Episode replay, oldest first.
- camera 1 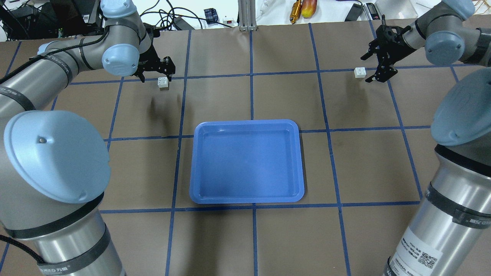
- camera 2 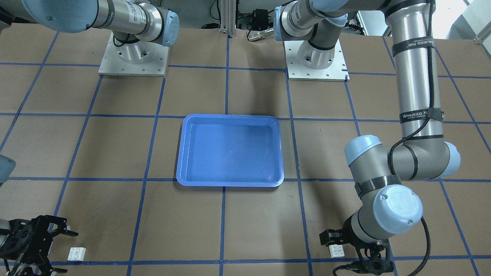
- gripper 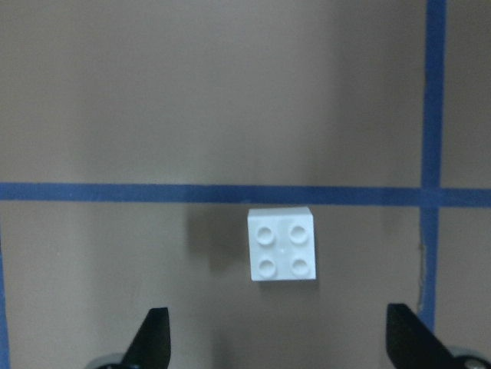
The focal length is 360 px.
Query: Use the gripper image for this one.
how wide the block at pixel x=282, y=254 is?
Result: Roughly 3.3 cm
